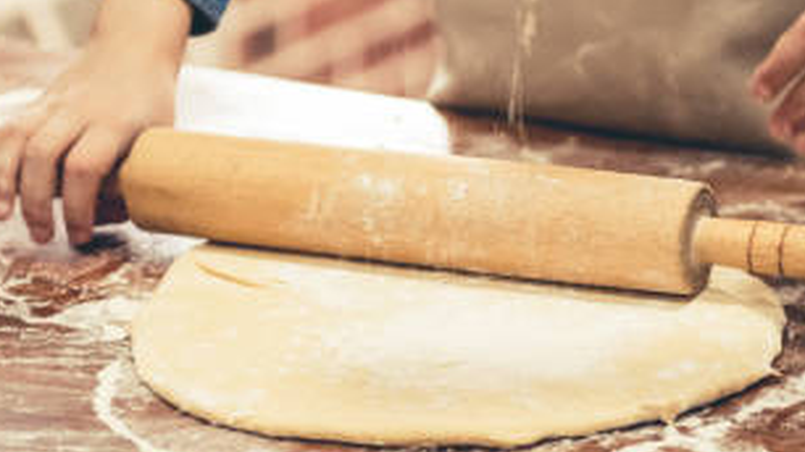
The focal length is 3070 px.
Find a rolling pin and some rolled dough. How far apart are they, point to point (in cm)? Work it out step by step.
Rolling pin: at (472, 216), depth ≈ 127.2 cm
Rolled dough: at (438, 350), depth ≈ 121.5 cm
Gap in the image plane ≈ 5.0 cm
Depth gap = 127.2 - 121.5 = 5.7 cm
Total distance = √(gap in the image plane² + depth gap²) = √(5.0² + 5.7²) = 7.6 cm
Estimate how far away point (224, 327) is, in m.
1.23
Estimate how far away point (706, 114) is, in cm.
149.8
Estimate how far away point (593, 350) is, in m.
1.21
